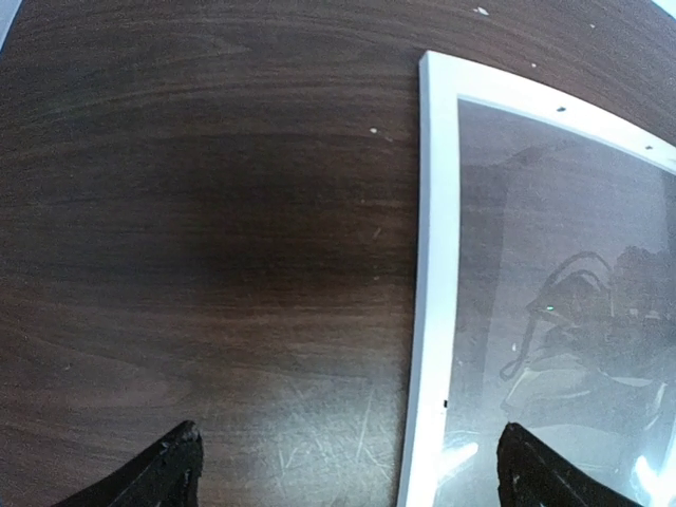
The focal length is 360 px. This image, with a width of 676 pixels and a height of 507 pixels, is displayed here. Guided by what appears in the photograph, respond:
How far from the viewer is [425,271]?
18.0 cm

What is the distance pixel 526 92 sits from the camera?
0.625ft

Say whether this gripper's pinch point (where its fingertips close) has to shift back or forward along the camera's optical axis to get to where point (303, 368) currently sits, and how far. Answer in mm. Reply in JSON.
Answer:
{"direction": "forward", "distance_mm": 83}

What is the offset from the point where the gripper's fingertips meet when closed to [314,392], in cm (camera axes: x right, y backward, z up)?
(-1.8, -8.4, -1.4)

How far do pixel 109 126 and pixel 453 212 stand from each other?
198mm

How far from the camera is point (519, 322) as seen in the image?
0.651ft

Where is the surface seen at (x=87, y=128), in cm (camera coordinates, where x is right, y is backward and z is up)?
(-15.0, -15.7, 7.8)

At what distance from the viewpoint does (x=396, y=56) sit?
0.190 m

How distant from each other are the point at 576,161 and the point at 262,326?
0.770ft

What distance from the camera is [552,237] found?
0.205 m

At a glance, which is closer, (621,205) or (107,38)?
(107,38)

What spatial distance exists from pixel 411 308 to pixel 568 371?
0.428ft

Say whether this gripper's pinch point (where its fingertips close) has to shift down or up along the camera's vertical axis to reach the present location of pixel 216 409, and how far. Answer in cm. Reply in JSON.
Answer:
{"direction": "down", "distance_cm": 2.3}

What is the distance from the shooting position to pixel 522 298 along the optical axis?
7.85 inches

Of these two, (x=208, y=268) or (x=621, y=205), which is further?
(x=621, y=205)

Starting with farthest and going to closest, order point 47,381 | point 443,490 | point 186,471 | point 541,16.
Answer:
point 541,16
point 443,490
point 47,381
point 186,471

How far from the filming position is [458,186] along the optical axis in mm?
183

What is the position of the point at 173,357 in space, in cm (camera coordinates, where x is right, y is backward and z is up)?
(-8.9, -16.5, -4.8)

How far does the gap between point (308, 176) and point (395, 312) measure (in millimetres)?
84

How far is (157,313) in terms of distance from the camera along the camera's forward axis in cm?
16.4

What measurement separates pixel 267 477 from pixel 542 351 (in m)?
0.184

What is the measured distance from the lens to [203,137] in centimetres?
17.0

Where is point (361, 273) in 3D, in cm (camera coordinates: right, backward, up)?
(0.8, -18.3, -0.5)

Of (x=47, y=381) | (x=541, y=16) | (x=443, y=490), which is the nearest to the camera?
(x=47, y=381)

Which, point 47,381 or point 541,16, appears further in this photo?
point 541,16

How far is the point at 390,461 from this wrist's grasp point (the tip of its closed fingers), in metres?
0.111

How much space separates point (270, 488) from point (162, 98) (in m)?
0.227
